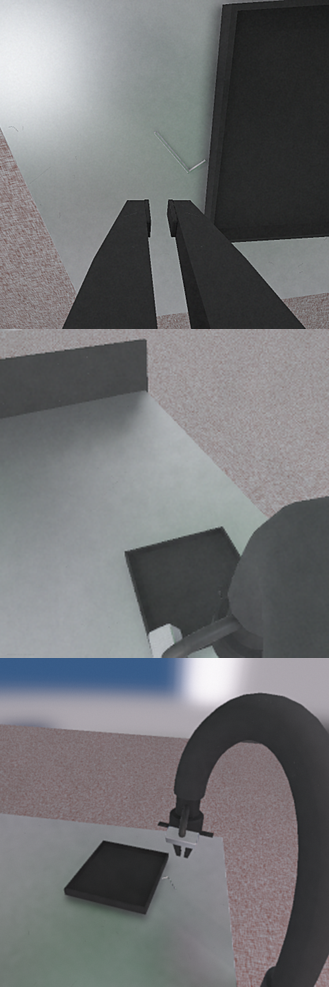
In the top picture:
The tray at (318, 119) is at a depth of 0.270 m.
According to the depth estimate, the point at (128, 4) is 0.204 m from the camera.
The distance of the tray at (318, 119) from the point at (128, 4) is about 0.200 m.
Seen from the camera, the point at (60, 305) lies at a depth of 1.433 m.
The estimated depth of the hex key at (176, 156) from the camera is 0.270 m.
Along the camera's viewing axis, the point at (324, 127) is 0.275 m out.
